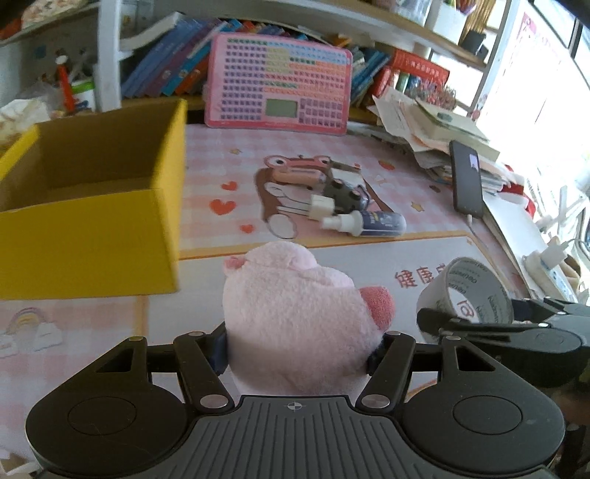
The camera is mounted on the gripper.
<question>If I'm facing the camera, should I look to my left or right of the spray bottle at pixel [369, 223] to find the black phone? Answer in JSON.</question>
<answer>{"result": "left"}</answer>
<question>Approaching the spray bottle at pixel [369, 223] to sweep it apart from the black phone: come at it from the right or left, in camera terms? Answer in JSON.</question>
<answer>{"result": "right"}</answer>
<question>With y growing downward, would a filter keeping objects whose y is greater than the y of the pink plush toy at pixel [295, 317] keep the grey toy car? Answer in JSON.</question>
<answer>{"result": "no"}</answer>
<question>Would a depth camera at this viewpoint give the pink plush toy at pixel [295, 317] a greater depth reading than the white plug? Answer in JSON.</question>
<answer>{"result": "no"}</answer>
<question>If a camera's view just spans the pink keyboard toy at pixel [280, 85], would the white plug at that same distance fit inside it too? Answer in JSON.</question>
<answer>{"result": "yes"}</answer>
